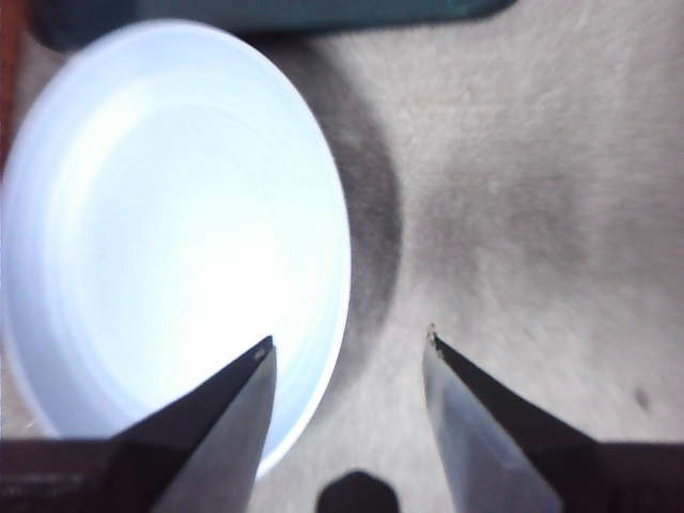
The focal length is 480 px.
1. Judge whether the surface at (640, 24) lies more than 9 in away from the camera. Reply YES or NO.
NO
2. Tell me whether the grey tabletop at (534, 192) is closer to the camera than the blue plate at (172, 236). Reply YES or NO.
YES
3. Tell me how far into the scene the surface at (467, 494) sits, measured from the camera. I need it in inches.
Roughly 3.9 in from the viewpoint.
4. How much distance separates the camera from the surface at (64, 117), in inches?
The depth is 8.9 in.
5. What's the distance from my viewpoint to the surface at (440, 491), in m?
It's roughly 0.179 m from the lens.
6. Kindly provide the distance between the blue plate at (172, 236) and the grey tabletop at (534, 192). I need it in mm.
Best guess: 159 mm.
